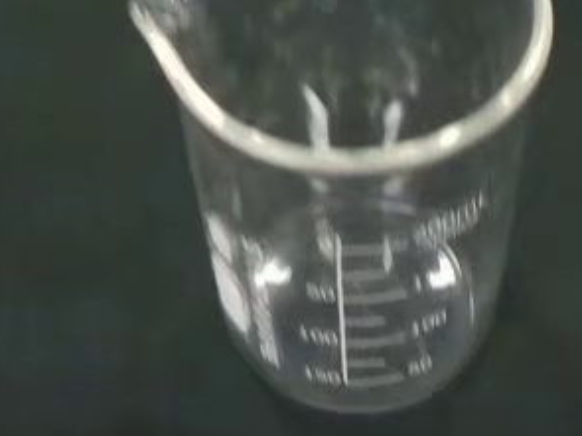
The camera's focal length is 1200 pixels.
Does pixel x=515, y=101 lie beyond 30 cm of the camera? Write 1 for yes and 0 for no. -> 0
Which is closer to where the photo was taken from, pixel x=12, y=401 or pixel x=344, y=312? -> Pixel x=344, y=312
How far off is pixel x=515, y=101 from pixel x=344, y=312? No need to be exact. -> 6 cm
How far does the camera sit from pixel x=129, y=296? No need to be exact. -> 29 cm
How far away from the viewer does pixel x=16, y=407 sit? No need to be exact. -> 27 cm
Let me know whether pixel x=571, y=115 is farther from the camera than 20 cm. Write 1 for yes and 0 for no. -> 1
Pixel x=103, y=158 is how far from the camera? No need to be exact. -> 31 cm
